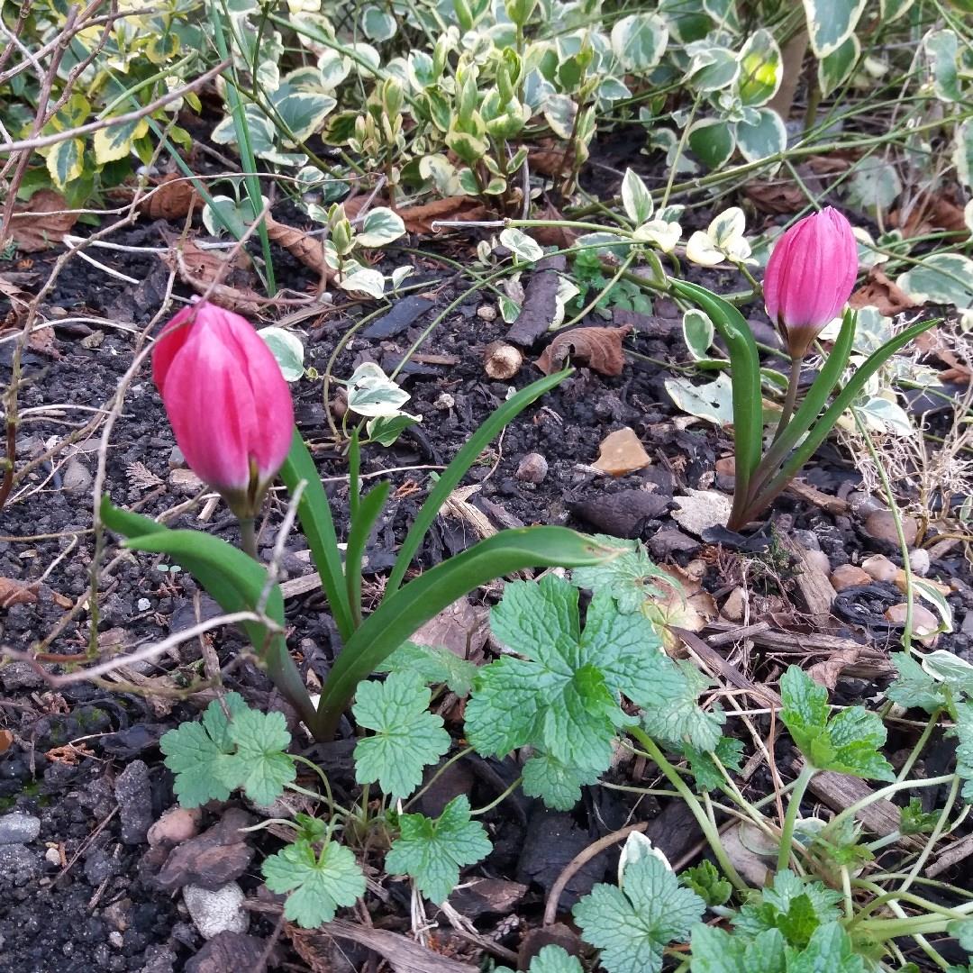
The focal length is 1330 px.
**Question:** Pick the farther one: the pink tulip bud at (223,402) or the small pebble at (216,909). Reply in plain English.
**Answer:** I'd go with the small pebble.

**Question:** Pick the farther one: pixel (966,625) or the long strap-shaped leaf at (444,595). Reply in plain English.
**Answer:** I'd go with pixel (966,625).

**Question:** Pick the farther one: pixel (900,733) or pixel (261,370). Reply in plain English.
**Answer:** I'd go with pixel (900,733).

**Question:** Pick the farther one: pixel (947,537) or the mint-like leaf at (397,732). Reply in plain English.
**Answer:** I'd go with pixel (947,537).

